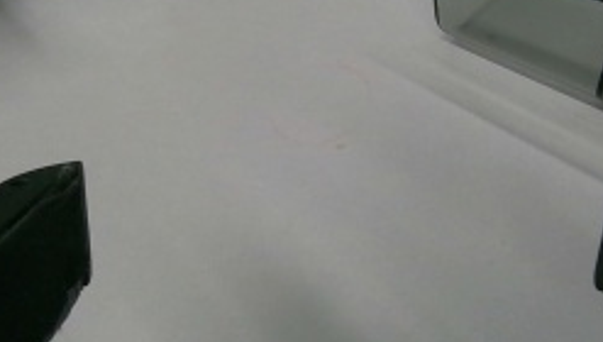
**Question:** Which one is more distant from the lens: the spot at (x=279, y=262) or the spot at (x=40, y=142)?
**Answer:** the spot at (x=40, y=142)

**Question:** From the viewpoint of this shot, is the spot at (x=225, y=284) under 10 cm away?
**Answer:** no

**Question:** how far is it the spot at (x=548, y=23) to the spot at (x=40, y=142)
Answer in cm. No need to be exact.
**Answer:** 20 cm

